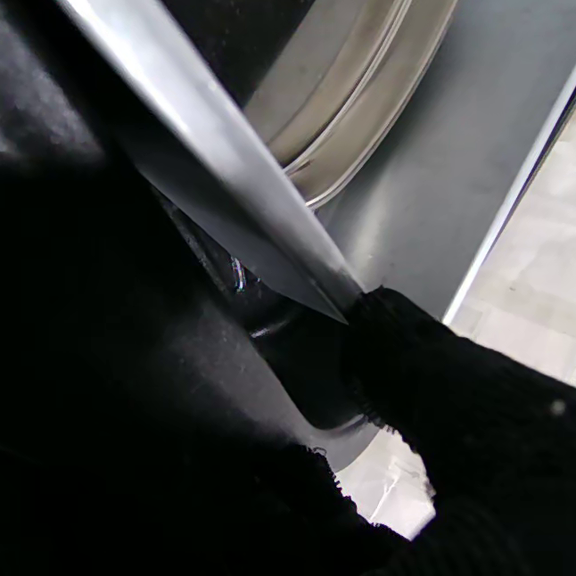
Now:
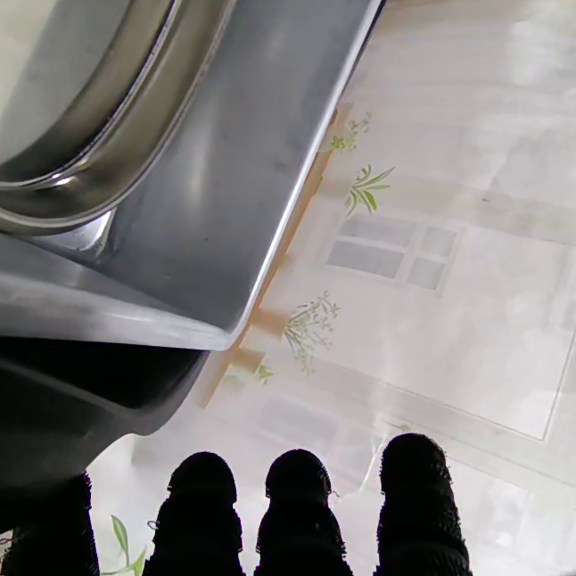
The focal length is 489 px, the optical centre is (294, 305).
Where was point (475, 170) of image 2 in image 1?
[506, 262]
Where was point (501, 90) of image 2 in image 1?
[538, 197]
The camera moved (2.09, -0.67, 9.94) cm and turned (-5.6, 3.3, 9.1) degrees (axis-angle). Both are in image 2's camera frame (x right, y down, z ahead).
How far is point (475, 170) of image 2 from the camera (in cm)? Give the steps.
Same point in image 1: (506, 262)
Lens distortion: small
Corrected for the turn = (506, 262) rotated by (5.6, -3.3, -9.1) degrees = (464, 184)
Disparity in y = 184 − 170 = 14 px
Pixels from centre = 184 − 305 = -121 px
Depth = (focal length × move down − pixels from centre × move ahead) / disparity = (489 × (-0.67) − (-121) × 9.94) / 14 = (-327.63 − (-1202.74)) / 14 = 875.11 / 14 = 62.5 cm
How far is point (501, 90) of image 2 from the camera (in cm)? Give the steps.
Same point in image 1: (538, 197)
Lens distortion: small
Corrected for the turn = (538, 197) rotated by (5.6, -3.3, -9.1) degrees = (487, 114)
Disparity in y = 114 − 90 = 24 px
Pixels from centre = 114 − 305 = -191 px
Depth = (focal length × move down − pixels from centre × move ahead) / disparity = (489 × (-0.67) − (-191) × 9.94) / 24 = (-327.63 − (-1898.54)) / 24 = 1570.91 / 24 = 65.5 cm
